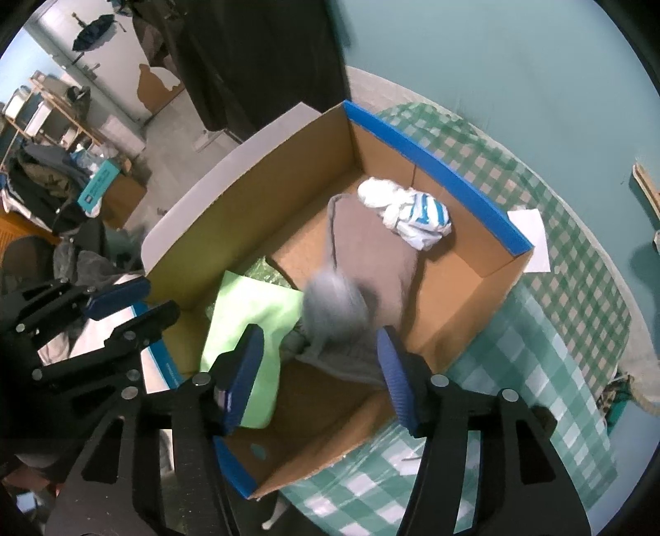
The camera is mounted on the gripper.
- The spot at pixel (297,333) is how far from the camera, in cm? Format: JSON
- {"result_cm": 23.5}
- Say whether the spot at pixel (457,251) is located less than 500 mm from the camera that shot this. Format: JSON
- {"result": true}
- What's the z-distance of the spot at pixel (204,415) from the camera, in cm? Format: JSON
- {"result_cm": 6.3}
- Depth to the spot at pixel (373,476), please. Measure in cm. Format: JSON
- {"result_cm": 21.2}
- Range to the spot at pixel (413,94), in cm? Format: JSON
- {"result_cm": 69.1}
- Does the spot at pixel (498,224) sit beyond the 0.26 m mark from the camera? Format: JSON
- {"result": false}
